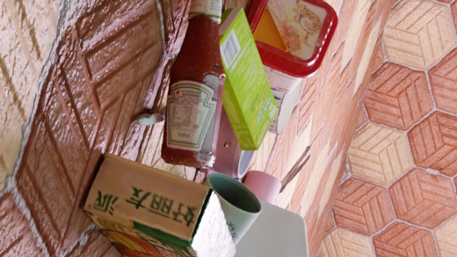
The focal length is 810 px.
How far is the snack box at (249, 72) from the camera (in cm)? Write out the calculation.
Opposite edges: (222, 18), (264, 138)
Real span ~ 15.5 cm
Apparent span = sqrt((264 - 222)**2 + (138 - 18)**2) = 127 px
Depth = focal length * real span / apparent span = 810 * 15.5 / 127 = 98.9 cm
